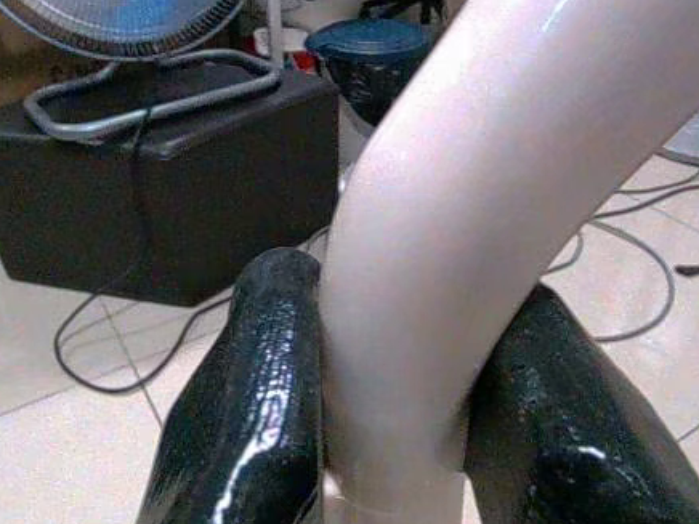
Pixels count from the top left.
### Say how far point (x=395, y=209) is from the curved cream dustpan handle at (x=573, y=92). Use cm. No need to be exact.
2 cm

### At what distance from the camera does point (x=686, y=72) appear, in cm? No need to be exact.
6 cm

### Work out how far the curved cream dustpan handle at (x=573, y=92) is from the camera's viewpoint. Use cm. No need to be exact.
6 cm

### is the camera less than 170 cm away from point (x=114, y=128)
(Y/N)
Y

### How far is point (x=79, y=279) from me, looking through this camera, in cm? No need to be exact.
103 cm

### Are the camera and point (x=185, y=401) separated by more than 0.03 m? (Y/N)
Y

